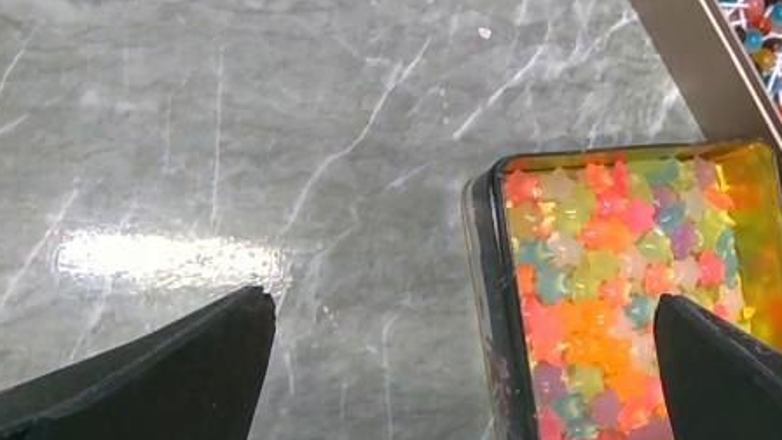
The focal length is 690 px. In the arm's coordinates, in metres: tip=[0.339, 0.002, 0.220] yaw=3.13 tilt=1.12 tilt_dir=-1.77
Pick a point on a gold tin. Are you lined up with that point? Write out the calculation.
Gold tin: pixel (704, 55)
Going straight down, the gripper lands at: (334, 339)
Offset right in the image ≈ 0.200 m
Offset up in the image ≈ 0.167 m
Image right, in the arm's axes = (cos(yaw), sin(yaw)) = (cos(3.13), sin(3.13)) = (-1.000, 0.012)
Image up, in the arm's axes = (-sin(yaw), cos(yaw)) = (-0.012, -1.000)
Move = offset right · image right + offset up · image up = 0.200 · (-1.000, 0.012) + 0.167 · (-0.012, -1.000) = (-0.202, -0.165) m
Goal = tip + move = (0.339, 0.002) + (-0.202, -0.165) = (0.137, -0.163) m
Distance to move = √((-0.202)² + (-0.165)²) = 0.261 m
Lined up (within 0.02 m)? 0.261 ≥ 0.02, so no
